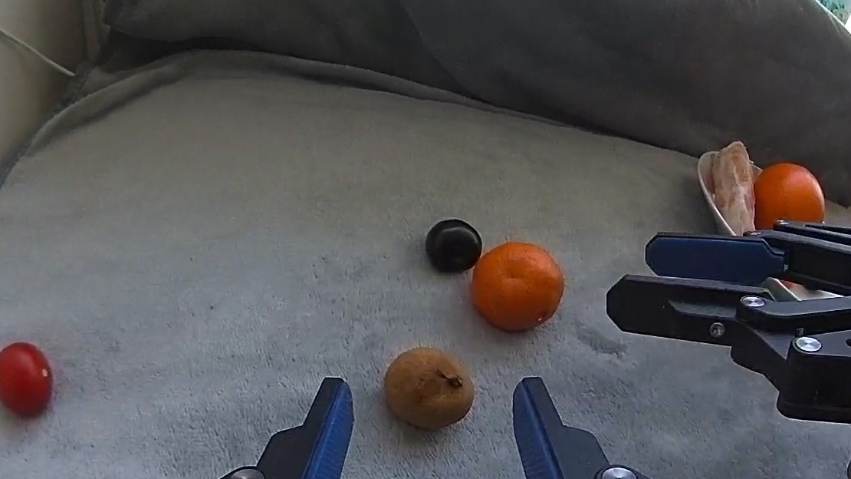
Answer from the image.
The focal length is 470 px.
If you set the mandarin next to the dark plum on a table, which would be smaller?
the dark plum
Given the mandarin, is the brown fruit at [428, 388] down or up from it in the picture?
down
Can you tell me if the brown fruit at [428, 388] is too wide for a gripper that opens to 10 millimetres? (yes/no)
yes
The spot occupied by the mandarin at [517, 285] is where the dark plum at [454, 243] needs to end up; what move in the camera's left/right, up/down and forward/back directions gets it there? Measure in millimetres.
right by 23 millimetres, down by 17 millimetres and back by 22 millimetres
